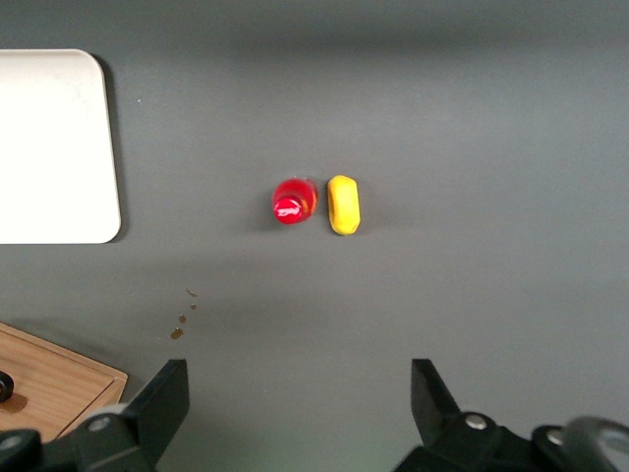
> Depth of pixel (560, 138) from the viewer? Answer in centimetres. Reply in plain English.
The distance from the camera to pixel (560, 138) is 53.2 cm.
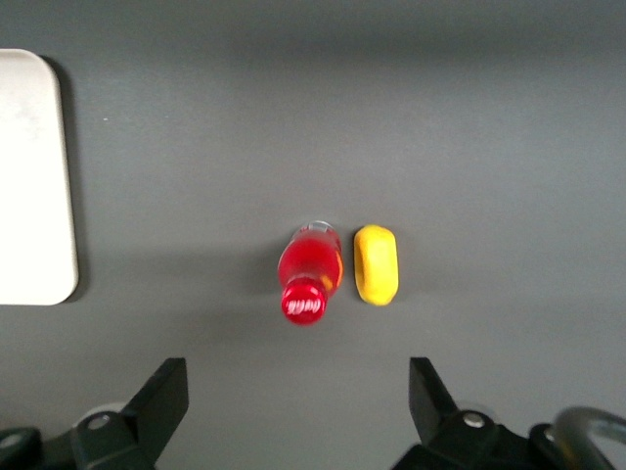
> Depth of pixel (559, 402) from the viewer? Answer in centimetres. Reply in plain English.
The distance from the camera to pixel (559, 402) is 43.0 cm.
